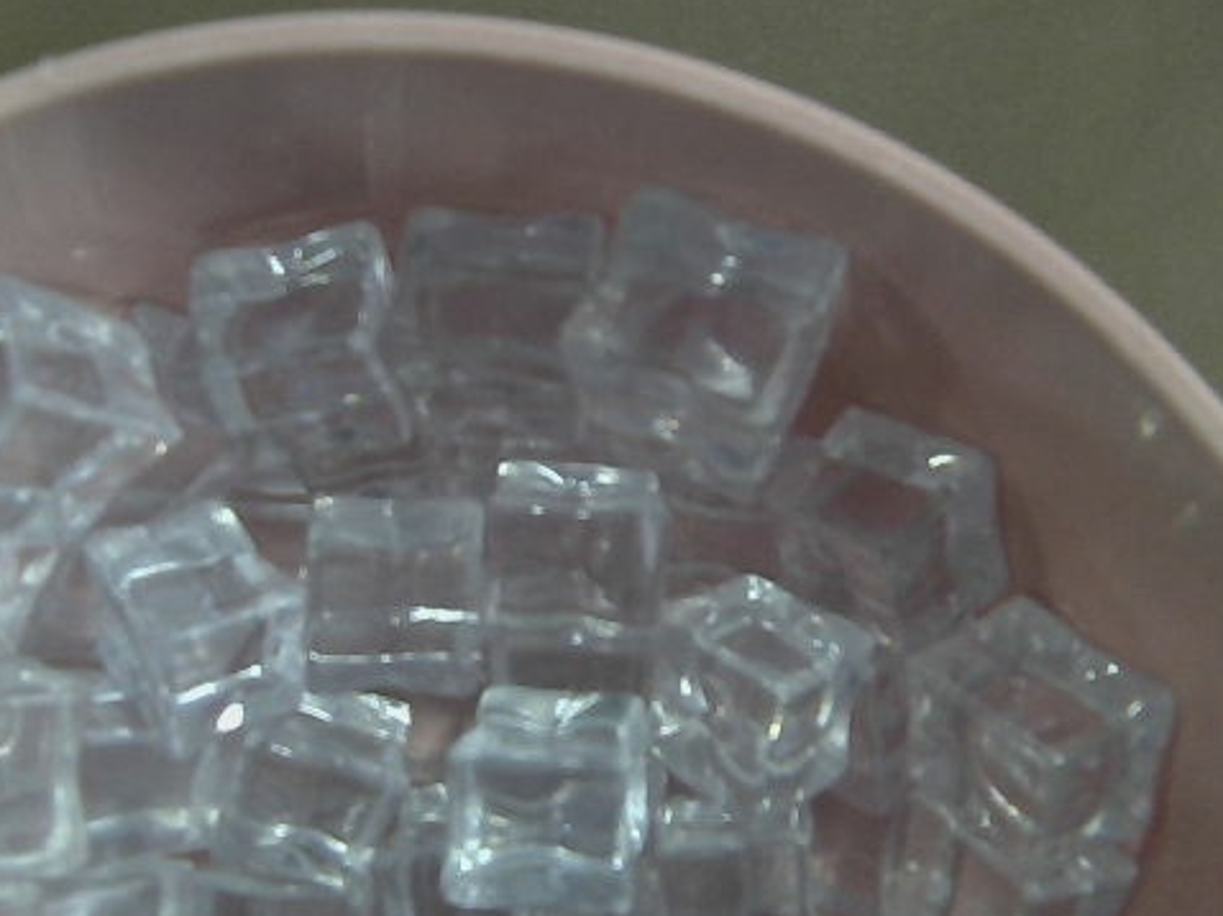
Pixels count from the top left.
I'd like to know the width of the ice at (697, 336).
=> 0.027 m
